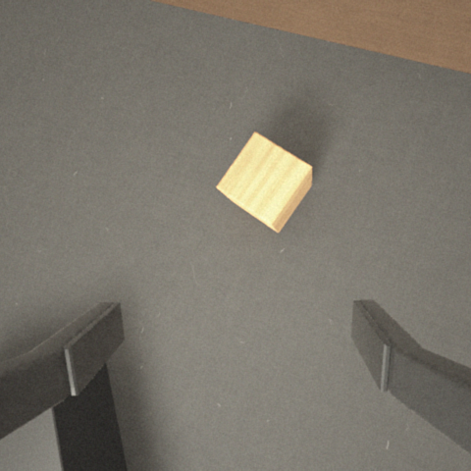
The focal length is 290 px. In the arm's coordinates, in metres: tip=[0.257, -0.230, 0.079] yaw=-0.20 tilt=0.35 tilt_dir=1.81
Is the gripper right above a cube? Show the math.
Cube: pixel (267, 182)
Going straight down, the gripper lands at: (279, 289)
Error right in the image ≈ -0.003 m
Error up in the image ≈ 0.079 m
Image right, in the arm's axes = (cos(yaw), sin(yaw)) = (cos(-0.20), sin(-0.20)) = (0.980, -0.199)
Image up, in the arm's axes = (-sin(yaw), cos(yaw)) = (0.199, 0.980)
Move = error right × image right + error up × image up = -0.003 × (0.980, -0.199) + 0.079 × (0.199, 0.980) = (0.013, 0.078) m
New position = tip + move = (0.257, -0.230) + (0.013, 0.078) = (0.270, -0.152) m
Distance to move = √(0.013² + 0.078²) = 0.079 m
Lined up (within 0.02 m)? 0.079 ≥ 0.02, so no
